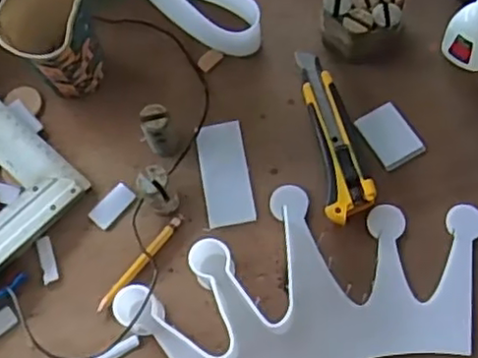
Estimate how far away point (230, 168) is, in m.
0.555
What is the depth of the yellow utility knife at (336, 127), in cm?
56.0
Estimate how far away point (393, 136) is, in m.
0.563
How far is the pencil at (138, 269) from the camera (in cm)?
52.3
